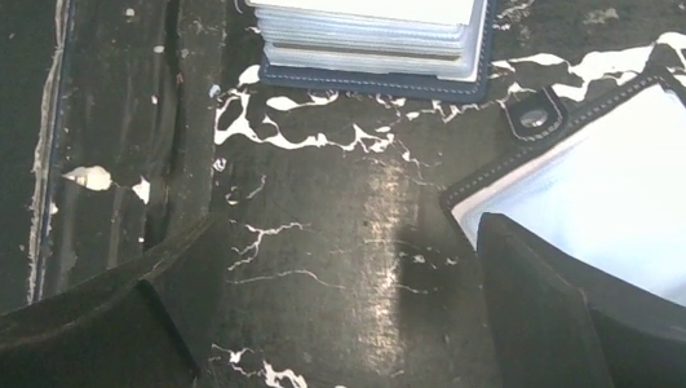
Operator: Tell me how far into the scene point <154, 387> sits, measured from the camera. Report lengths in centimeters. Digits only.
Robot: 9.9
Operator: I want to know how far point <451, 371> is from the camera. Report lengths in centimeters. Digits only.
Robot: 23.3
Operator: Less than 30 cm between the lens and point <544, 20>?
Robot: Yes.
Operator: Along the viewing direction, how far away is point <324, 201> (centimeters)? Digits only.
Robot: 25.5
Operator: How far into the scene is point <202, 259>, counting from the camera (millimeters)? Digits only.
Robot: 127
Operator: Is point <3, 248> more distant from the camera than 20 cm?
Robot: Yes.
